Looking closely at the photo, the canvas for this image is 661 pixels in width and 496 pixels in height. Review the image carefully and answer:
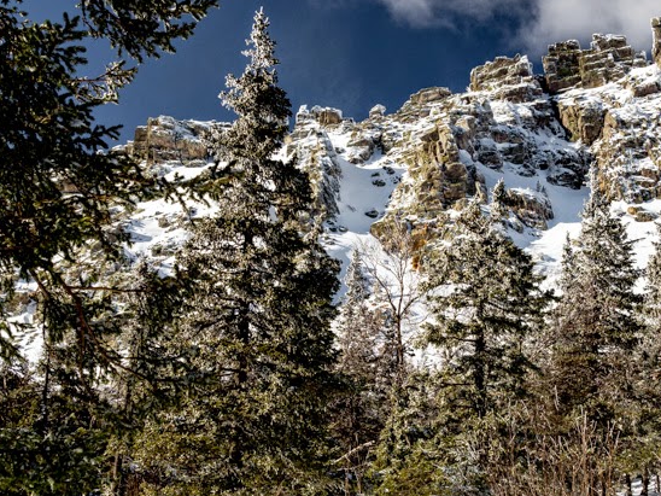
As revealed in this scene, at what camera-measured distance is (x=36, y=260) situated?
15.4 feet

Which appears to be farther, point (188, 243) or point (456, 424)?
point (456, 424)

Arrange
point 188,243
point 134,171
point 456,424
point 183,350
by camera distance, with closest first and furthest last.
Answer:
point 134,171
point 183,350
point 188,243
point 456,424

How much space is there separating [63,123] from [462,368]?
13882 mm

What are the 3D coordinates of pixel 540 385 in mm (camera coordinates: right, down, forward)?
(8070, 5269, 20664)

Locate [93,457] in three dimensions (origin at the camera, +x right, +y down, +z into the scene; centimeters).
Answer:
(-200, 180, 498)

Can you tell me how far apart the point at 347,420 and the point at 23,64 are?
82.4 ft

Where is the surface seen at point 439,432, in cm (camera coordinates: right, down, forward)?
(311, 524, 1553)

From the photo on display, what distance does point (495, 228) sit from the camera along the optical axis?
18.7 metres

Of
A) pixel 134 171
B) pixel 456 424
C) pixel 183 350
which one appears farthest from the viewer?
pixel 456 424

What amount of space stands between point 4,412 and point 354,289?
35.3 meters

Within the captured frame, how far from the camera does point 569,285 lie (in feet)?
89.9

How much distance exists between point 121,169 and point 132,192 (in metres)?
0.36

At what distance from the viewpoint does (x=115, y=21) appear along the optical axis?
572 centimetres

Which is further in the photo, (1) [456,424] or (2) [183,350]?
(1) [456,424]

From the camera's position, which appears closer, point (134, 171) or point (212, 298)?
point (134, 171)

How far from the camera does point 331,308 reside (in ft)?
55.0

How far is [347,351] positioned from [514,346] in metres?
16.9

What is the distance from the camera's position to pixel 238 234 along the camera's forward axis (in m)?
14.0

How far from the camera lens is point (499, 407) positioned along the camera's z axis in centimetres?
1559

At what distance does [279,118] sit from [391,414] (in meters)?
9.07

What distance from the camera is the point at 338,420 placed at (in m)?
26.9

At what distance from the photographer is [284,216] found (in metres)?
14.5
